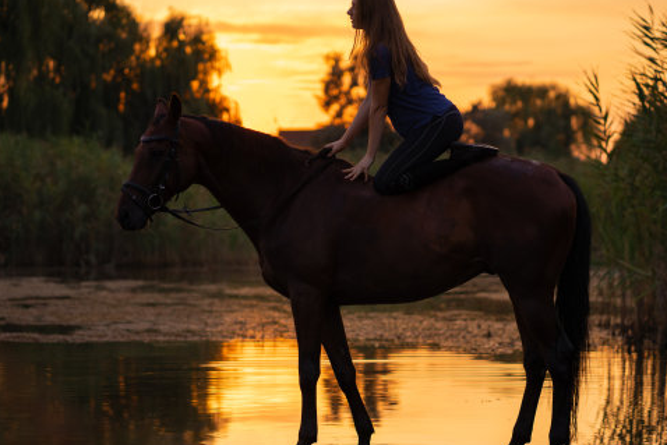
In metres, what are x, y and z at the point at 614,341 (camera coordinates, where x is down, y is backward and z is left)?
(1.19, -13.64, -2.82)

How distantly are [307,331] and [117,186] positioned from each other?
20.6m

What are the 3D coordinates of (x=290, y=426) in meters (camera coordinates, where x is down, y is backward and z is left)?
(1.26, -8.43, 0.26)

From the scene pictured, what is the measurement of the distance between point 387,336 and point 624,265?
9.11 feet

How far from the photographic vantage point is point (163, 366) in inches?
457

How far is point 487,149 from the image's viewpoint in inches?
306

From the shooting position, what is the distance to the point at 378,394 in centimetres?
981

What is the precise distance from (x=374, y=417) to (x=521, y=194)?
2025 millimetres

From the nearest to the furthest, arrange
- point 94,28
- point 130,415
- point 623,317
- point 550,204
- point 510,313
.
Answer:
point 550,204
point 130,415
point 623,317
point 510,313
point 94,28

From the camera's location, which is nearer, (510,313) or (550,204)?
(550,204)

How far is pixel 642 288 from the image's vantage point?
13351 millimetres

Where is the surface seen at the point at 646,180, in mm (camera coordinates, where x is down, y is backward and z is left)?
(-393, -12798, -2943)

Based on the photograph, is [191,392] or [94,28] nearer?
[191,392]

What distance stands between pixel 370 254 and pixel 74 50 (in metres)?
31.9

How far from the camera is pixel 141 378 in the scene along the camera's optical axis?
10.8 metres

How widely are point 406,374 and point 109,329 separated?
194 inches

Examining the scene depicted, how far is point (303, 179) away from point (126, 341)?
6.27 meters

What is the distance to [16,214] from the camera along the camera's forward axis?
26.8 meters

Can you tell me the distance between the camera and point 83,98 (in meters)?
39.1

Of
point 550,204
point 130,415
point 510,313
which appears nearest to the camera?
point 550,204

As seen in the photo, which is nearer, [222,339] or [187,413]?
[187,413]

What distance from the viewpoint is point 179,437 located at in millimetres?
8053

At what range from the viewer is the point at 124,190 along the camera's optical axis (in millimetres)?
7706
